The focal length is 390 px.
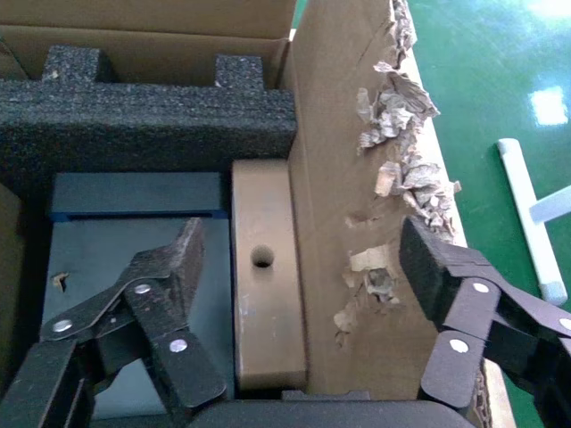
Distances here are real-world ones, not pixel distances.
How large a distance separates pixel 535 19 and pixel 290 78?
1.239 m

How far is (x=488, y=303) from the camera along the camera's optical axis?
3.90 inches

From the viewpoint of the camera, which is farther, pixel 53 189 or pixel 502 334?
pixel 53 189

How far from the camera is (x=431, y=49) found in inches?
42.97

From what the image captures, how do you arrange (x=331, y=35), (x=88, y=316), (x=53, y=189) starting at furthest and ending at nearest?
1. (x=53, y=189)
2. (x=331, y=35)
3. (x=88, y=316)

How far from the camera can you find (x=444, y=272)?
0.376 ft

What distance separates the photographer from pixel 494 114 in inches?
41.97

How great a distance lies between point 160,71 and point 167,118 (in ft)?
0.250

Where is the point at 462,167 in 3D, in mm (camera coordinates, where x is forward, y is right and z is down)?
(1008, 456, -121)

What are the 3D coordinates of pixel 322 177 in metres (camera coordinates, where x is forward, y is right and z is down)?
(0.258, 0.024, -0.024)

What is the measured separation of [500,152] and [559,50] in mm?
432

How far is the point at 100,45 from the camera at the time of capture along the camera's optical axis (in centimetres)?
30.6

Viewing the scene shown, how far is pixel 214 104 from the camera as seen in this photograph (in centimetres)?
29.8

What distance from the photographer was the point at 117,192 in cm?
33.5

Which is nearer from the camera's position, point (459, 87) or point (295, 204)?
point (295, 204)

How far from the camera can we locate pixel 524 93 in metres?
1.102

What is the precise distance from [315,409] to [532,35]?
1433 millimetres

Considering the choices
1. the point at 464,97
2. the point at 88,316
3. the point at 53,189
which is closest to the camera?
the point at 88,316

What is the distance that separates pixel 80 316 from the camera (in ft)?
0.316

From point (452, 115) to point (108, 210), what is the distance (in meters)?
0.968

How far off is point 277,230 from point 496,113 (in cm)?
99.6

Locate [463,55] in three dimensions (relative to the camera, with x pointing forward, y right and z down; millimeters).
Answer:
(1102, 501, -447)

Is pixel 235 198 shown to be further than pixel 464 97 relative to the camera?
No
